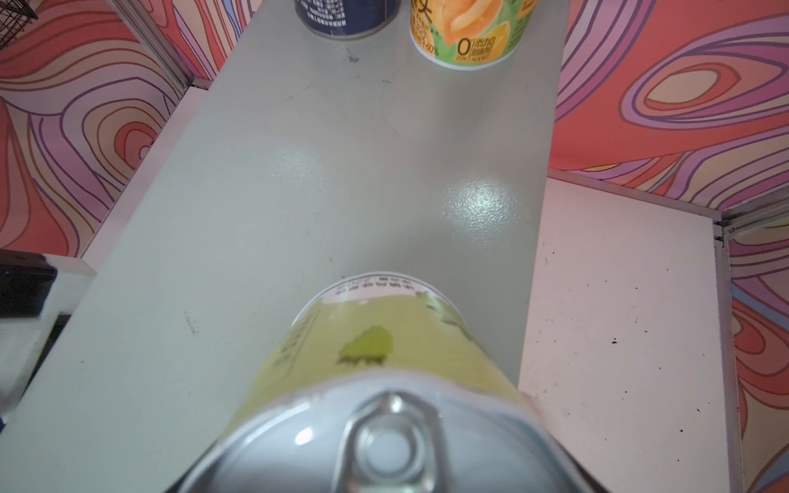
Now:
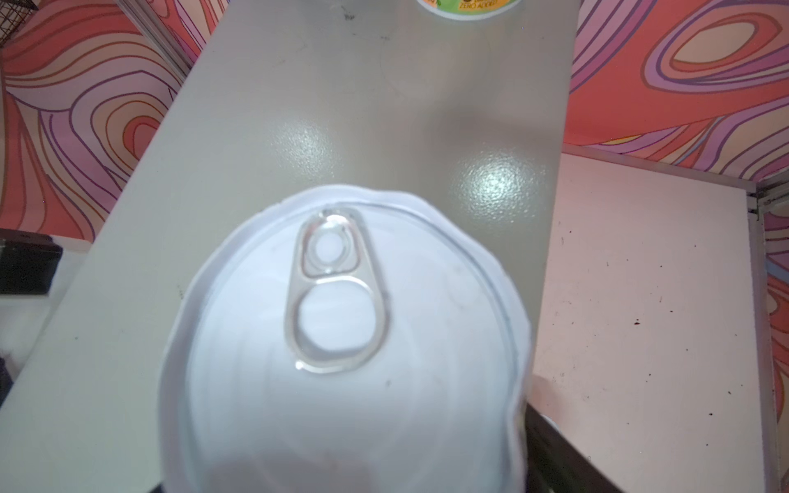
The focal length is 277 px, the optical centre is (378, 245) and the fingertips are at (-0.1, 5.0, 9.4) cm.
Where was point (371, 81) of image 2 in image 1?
[372, 119]
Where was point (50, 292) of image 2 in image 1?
[42, 314]
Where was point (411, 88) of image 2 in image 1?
[409, 128]
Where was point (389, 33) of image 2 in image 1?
[390, 77]
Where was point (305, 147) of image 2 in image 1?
[307, 173]
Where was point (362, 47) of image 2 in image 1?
[364, 88]
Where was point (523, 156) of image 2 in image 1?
[510, 182]
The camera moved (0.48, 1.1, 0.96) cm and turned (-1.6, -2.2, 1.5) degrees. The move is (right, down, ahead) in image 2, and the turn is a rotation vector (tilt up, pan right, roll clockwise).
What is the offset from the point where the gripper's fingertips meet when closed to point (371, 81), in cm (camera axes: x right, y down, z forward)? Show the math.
In image 1: (372, 119)
Lens distortion: small
Corrected for the turn = (372, 119) rotated by (1.6, 2.2, -1.5) degrees = (379, 110)
Disparity in y = 110 - 81 = 29 px
Pixels from centre = 110 - 245 = -135 px
Depth = (focal length · move down - pixels from centre · move ahead) / disparity = (277 · 1.1 - (-135) · 0.96) / 29 = (304.7 - (-129.6)) / 29 = 434.3 / 29 = 15.0 cm
Right of the camera ≈ -0.4 cm
Down from the camera ≈ -8.4 cm
Offset = (right, down, depth) - fingertips = (-0.4, -8.4, 15.0) - (-0.1, 5.0, 9.4) = (-0.3, -13.4, 5.6) cm
Between the fingers? no
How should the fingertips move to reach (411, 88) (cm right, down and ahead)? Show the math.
In image 1: (409, 128)
Lens distortion: small
Corrected for the turn = (409, 128) rotated by (1.6, 2.2, -1.5) degrees = (417, 117)
Disparity in y = 117 - 88 = 29 px
Pixels from centre = 117 - 245 = -128 px
Depth = (focal length · move down - pixels from centre · move ahead) / disparity = (277 · 1.1 - (-128) · 0.96) / 29 = (304.7 - (-122.88)) / 29 = 427.58 / 29 = 14.7 cm
Right of the camera ≈ 1.8 cm
Down from the camera ≈ -7.8 cm
Offset = (right, down, depth) - fingertips = (1.8, -7.8, 14.7) - (-0.1, 5.0, 9.4) = (1.9, -12.8, 5.3) cm
Between the fingers? no
